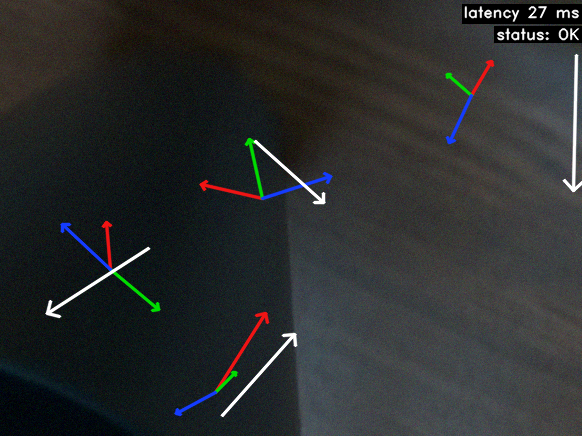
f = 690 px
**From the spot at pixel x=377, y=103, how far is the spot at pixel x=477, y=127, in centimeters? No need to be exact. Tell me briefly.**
Around 3 centimetres.

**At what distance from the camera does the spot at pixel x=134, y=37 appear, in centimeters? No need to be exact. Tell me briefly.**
Somewhere near 22 centimetres.

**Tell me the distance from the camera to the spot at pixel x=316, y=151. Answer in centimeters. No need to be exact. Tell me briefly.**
Depth: 22 centimetres.

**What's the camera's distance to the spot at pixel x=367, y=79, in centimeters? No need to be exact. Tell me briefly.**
Maybe 21 centimetres.

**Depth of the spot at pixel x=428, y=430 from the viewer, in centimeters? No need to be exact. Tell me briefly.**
25 centimetres or so.

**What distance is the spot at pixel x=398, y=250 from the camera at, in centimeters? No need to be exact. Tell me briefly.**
It's 22 centimetres away.

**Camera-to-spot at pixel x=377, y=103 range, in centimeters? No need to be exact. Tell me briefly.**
Roughly 21 centimetres.

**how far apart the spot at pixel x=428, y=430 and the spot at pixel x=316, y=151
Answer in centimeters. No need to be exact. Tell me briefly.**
It comes to 11 centimetres.

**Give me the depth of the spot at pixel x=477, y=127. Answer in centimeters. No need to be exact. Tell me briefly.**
It's roughly 21 centimetres from the lens.

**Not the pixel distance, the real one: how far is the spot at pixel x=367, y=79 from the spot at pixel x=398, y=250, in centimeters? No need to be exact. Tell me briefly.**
6 centimetres or so.

